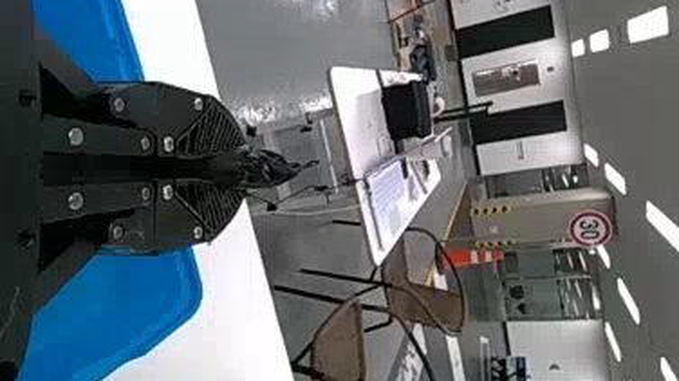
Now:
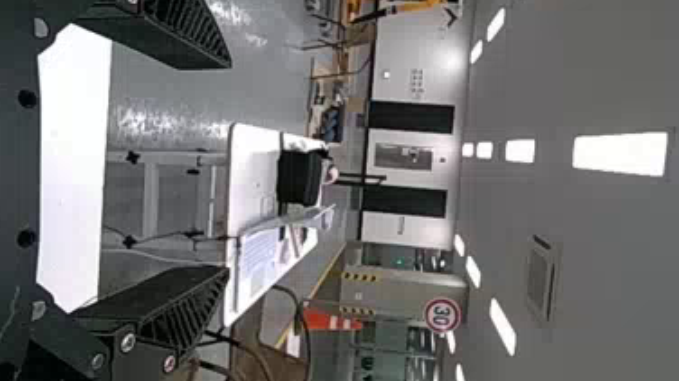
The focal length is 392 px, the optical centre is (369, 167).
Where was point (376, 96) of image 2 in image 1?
[459, 24]
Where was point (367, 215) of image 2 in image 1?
[481, 148]
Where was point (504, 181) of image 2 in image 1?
[633, 66]
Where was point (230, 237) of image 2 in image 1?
[357, 180]
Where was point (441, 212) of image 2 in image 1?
[562, 125]
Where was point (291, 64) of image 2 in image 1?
[365, 11]
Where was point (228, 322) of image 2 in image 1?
[378, 261]
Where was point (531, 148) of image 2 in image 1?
[663, 18]
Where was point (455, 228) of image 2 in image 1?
[582, 138]
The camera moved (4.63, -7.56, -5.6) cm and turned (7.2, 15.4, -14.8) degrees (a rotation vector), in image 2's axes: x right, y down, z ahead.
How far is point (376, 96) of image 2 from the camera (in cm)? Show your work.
Same point in image 1: (459, 24)
Lens distortion: small
Corrected for the turn = (459, 24) rotated by (-7.2, -15.4, 14.8) degrees = (377, 94)
Shift in y = 94 − 96 = -2 px, too small to triangulate
Depth ≈ 891.5 cm
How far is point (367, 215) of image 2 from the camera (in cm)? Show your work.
Same point in image 1: (481, 148)
Lens distortion: small
Corrected for the turn = (481, 148) rotated by (-7.2, -15.4, 14.8) degrees = (369, 212)
Shift in y = 212 − 215 = -3 px, too small to triangulate
Depth ≈ 894.9 cm
